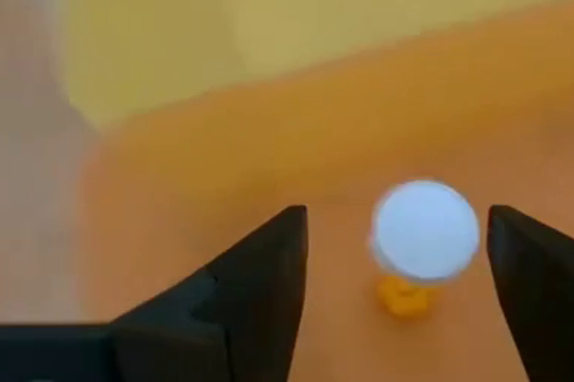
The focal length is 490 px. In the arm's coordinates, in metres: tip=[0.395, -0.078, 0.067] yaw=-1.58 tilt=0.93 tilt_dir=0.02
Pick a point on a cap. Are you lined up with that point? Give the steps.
Cap: at (426, 236)
Going straight down, the gripper lands at: (394, 249)
Gap right in the image: about 0.008 m
Gap up in the image: about 0.003 m
Image right, in the arm's axes = (cos(yaw), sin(yaw)) = (cos(-1.58), sin(-1.58)) = (-0.009, -1.000)
Image up, in the arm's axes = (-sin(yaw), cos(yaw)) = (1.000, -0.009)
Move = gap right * image right + gap up * image up = 0.008 * (-0.009, -1.000) + 0.003 * (1.000, -0.009) = (0.003, -0.008) m
New position = tip + move = (0.395, -0.078) + (0.003, -0.008) = (0.398, -0.086) m
Length of the move = sqrt(0.003^2 + (-0.008)^2) = 0.009 m
Lined up (within 0.02 m)? 0.009 < 0.02, so yes
